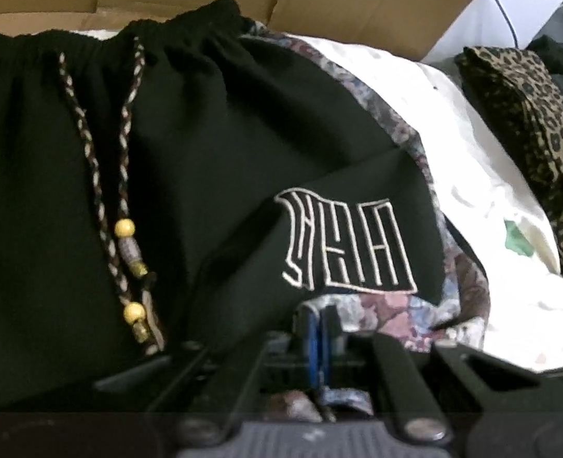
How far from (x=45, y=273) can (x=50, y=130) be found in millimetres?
90

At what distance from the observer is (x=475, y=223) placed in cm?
30.8

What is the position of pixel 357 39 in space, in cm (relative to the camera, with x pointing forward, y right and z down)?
(42.4, 8.6, -22.6)

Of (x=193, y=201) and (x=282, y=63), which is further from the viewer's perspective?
(x=282, y=63)

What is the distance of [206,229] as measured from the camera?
0.19 metres

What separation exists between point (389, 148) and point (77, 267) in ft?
0.73

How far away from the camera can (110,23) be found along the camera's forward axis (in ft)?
1.09

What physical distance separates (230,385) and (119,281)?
126 millimetres

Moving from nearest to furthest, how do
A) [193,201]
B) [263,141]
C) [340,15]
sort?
[193,201] < [263,141] < [340,15]

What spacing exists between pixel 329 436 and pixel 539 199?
37.9 cm

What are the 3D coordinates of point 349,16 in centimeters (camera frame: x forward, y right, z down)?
(39.5, 7.3, -24.1)

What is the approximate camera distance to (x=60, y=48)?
226mm

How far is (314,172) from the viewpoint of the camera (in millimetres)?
259

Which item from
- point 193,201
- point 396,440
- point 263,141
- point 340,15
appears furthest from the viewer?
point 340,15

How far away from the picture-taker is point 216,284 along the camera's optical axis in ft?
0.57

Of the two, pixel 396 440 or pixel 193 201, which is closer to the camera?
pixel 396 440

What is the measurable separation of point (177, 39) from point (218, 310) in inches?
8.63

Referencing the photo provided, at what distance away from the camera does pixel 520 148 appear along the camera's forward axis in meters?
0.35

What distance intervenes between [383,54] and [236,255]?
0.34 meters

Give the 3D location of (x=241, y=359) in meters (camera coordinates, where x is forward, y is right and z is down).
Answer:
(0.089, -0.010, 0.030)

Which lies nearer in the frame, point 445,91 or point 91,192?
point 91,192

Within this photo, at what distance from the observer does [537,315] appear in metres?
0.27

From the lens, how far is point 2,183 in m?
0.18
